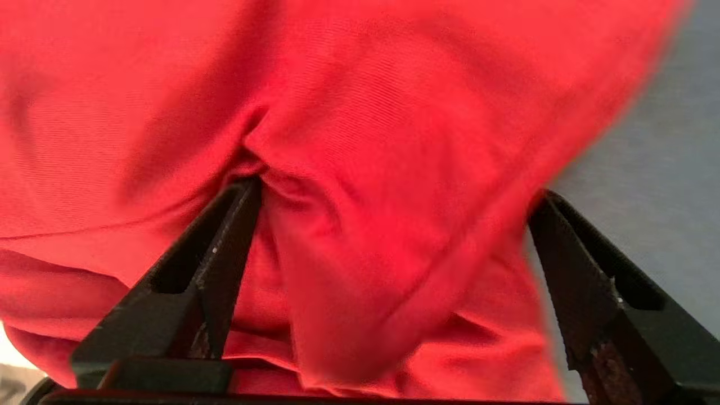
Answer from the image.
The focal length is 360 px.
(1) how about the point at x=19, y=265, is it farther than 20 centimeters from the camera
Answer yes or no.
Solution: no
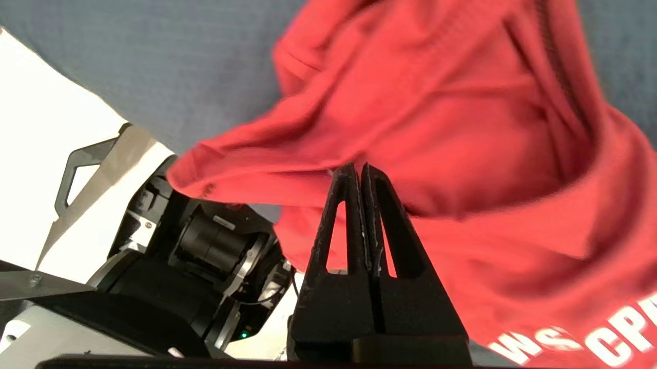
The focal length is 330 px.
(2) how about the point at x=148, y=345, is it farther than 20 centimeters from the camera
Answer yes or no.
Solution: yes
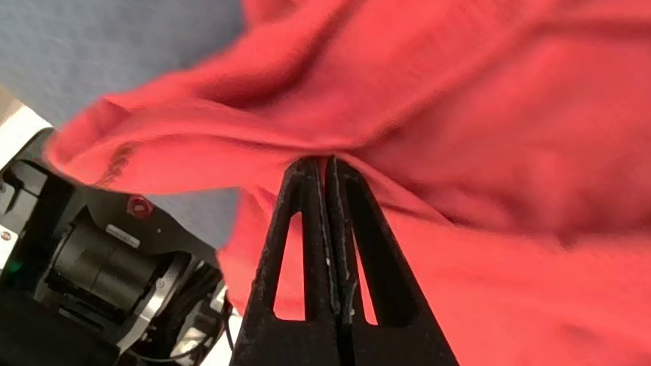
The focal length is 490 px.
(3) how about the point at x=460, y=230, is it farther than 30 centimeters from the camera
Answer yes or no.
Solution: no
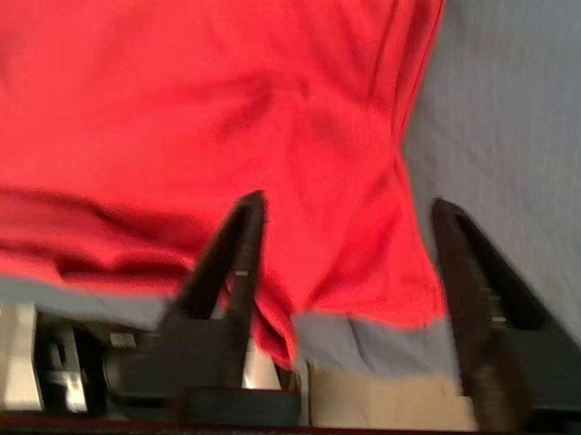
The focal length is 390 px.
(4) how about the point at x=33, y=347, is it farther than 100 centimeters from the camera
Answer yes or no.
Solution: no
